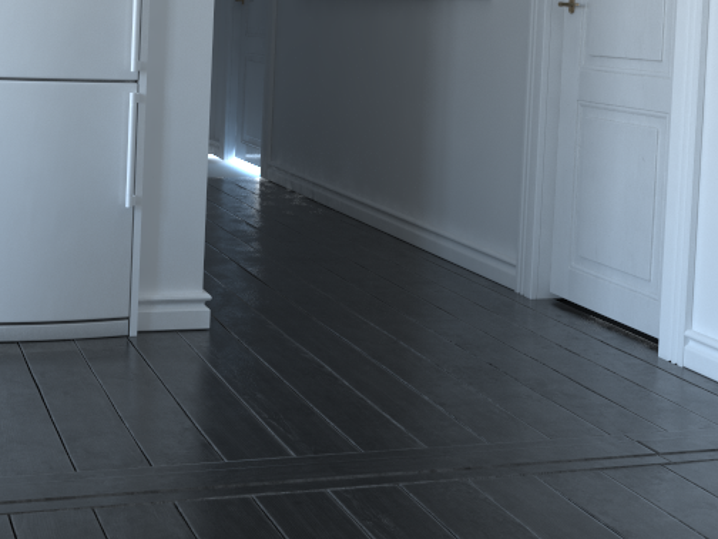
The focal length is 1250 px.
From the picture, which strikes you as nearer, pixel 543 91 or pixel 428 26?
pixel 543 91

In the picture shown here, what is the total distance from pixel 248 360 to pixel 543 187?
61.4 inches

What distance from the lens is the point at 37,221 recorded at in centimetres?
383

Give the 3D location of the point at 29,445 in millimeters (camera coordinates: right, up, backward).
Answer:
(-785, -417, -3032)

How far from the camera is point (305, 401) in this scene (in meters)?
3.53

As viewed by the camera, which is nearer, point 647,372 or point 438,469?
point 438,469

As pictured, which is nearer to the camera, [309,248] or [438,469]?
[438,469]

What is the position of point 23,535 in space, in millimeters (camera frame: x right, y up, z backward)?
(-665, -521, -2548)

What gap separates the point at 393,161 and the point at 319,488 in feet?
11.2

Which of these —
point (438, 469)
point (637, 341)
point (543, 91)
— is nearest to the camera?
point (438, 469)

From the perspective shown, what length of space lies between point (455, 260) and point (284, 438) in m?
2.44

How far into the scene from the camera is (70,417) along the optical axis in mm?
3249

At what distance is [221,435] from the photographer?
3.20 meters

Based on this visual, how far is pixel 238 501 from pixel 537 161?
2.43 m

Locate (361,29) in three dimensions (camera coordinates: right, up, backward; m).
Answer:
(0.02, 1.24, -6.46)

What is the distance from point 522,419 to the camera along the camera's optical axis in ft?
11.5

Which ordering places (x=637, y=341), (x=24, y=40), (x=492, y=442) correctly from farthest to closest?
(x=637, y=341) → (x=24, y=40) → (x=492, y=442)

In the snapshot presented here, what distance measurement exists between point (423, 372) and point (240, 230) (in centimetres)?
236

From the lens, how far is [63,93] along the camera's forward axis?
378 cm

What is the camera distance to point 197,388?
3.56 meters

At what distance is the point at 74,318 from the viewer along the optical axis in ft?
12.9

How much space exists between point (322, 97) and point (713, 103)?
11.0 feet

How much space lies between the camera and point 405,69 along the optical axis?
5.98 metres
